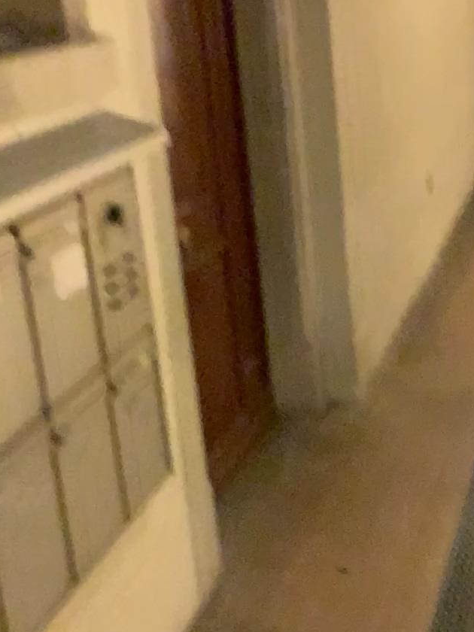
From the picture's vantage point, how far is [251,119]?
467 cm

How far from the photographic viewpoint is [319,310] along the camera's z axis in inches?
189

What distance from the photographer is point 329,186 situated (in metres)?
4.74

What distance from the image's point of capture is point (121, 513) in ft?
9.18

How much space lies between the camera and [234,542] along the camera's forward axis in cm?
387

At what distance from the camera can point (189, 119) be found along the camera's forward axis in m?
4.17

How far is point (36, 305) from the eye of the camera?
233 cm

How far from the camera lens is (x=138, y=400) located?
2.86 m

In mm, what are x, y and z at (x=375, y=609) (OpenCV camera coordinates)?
(395, 839, 3409)

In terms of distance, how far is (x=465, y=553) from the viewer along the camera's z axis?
368 centimetres
